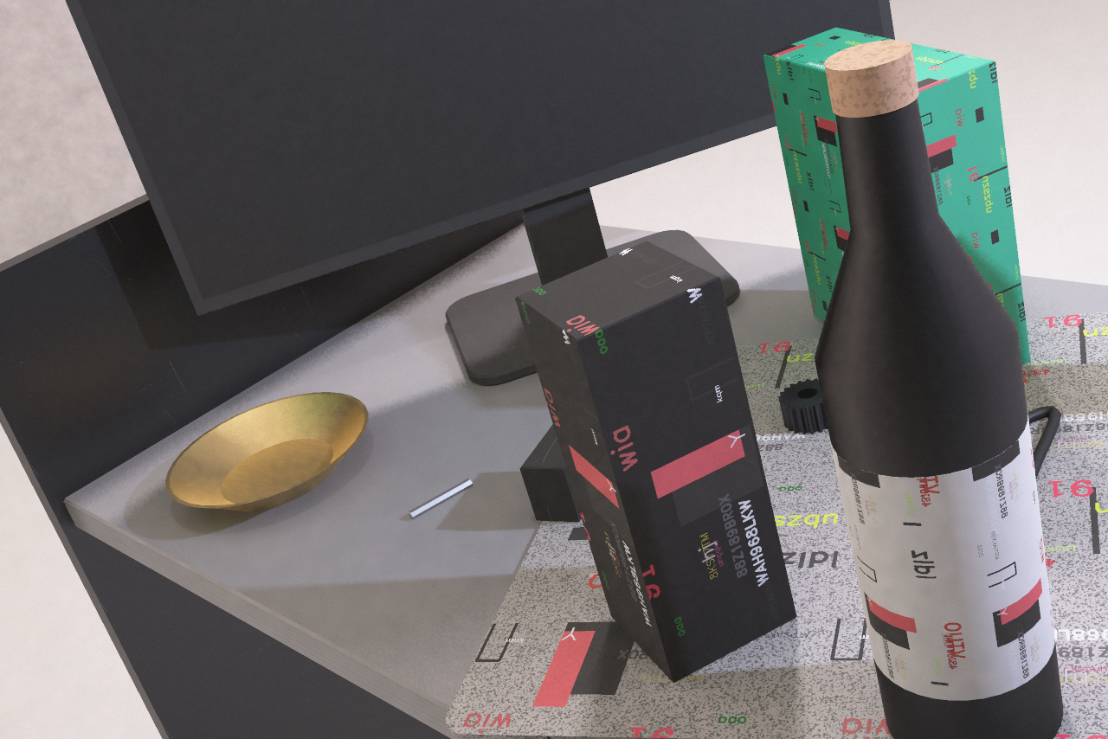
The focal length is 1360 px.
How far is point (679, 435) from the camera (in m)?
0.62
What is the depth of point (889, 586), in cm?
54.1
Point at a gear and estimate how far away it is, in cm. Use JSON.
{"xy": [803, 408], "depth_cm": 83.0}
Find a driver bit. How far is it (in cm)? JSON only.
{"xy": [440, 498], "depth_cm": 88.2}
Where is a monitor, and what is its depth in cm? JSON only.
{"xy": [426, 128], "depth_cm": 100.6}
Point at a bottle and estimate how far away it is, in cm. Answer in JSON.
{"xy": [930, 437], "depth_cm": 49.6}
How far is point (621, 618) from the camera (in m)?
0.71
